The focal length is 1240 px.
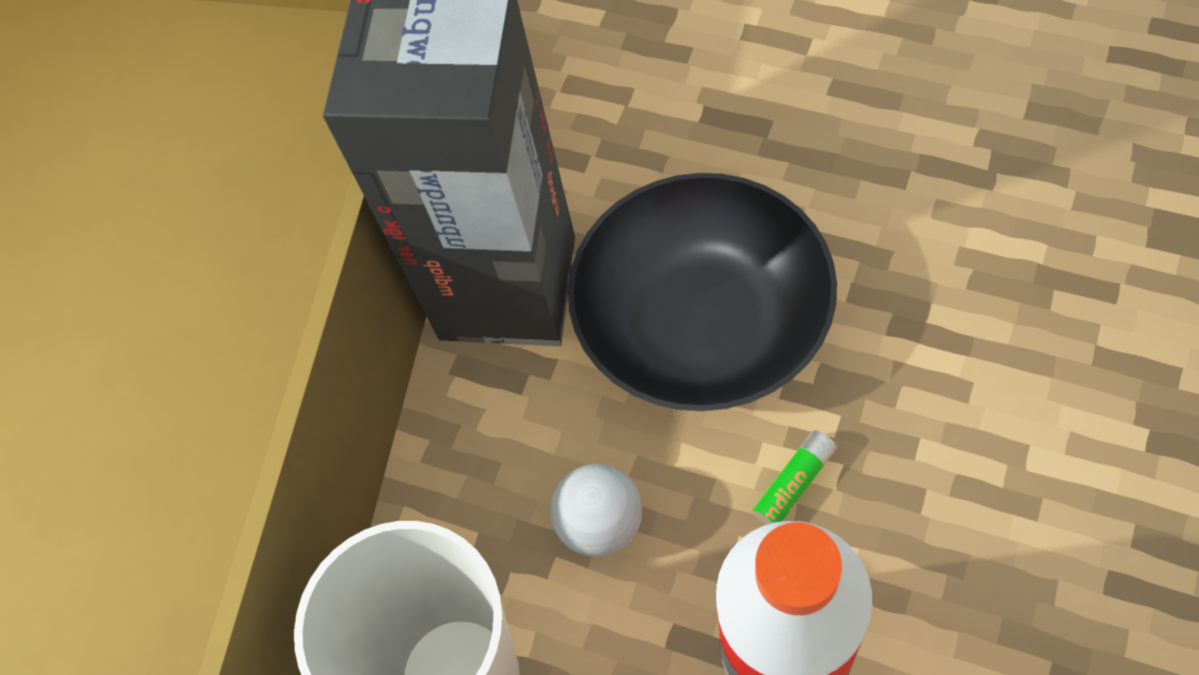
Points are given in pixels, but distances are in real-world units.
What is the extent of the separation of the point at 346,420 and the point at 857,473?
9.53 inches

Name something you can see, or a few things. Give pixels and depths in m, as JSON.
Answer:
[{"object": "bowl", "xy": [703, 292], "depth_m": 0.641}, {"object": "ball", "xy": [596, 510], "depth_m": 0.557}]

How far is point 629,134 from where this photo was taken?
0.693 meters

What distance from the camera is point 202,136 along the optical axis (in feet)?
2.362

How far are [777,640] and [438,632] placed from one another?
7.55 inches

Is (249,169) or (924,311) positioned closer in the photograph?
(924,311)

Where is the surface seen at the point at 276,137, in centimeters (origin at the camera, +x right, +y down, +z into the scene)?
(-18.6, -11.5, 71.4)

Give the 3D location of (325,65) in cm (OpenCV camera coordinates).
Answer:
(-16.2, -16.1, 73.3)

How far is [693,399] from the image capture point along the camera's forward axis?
599 mm

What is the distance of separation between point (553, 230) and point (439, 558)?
17.4cm

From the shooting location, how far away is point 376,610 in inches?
20.91

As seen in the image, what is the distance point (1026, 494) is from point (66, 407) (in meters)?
0.486

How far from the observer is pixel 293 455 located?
507mm

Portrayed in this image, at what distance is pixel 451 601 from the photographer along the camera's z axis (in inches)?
21.91

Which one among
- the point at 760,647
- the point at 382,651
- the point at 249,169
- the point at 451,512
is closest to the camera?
the point at 760,647

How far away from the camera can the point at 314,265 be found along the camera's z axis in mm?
674

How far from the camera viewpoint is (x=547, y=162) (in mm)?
578

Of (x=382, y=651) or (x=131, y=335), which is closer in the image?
(x=382, y=651)
